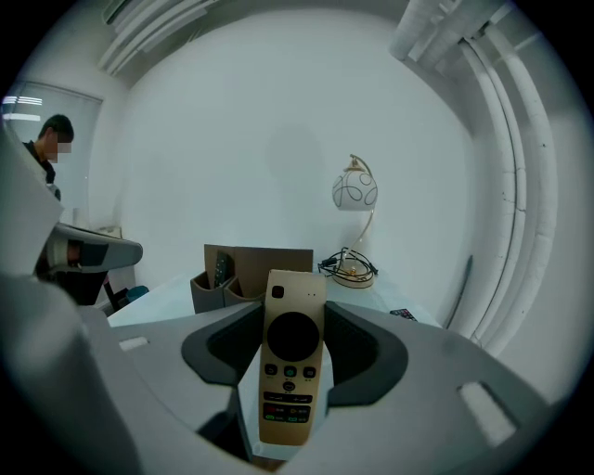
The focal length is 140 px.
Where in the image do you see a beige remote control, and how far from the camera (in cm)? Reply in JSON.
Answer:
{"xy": [290, 365], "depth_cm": 9.0}

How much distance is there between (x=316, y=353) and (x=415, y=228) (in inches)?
29.36

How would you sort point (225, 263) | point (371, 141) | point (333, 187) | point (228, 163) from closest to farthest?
point (225, 263), point (333, 187), point (371, 141), point (228, 163)

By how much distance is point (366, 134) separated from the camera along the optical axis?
51.4cm

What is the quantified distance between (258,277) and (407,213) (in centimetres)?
69.2

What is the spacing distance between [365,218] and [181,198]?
0.990 meters

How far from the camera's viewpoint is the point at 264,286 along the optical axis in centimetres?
27.2

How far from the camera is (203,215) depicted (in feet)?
2.204

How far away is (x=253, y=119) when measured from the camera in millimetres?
551

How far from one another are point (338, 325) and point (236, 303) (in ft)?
0.677

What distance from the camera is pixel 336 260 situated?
1.731 ft

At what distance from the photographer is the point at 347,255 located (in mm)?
474

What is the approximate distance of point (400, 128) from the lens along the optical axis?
481mm

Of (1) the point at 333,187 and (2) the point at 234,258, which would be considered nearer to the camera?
(2) the point at 234,258

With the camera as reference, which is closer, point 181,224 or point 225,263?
point 225,263

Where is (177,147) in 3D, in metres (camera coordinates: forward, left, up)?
(0.612, 0.716, 0.536)

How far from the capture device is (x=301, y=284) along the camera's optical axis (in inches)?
4.26

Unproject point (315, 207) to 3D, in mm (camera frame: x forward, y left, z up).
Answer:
(604, -83, 124)
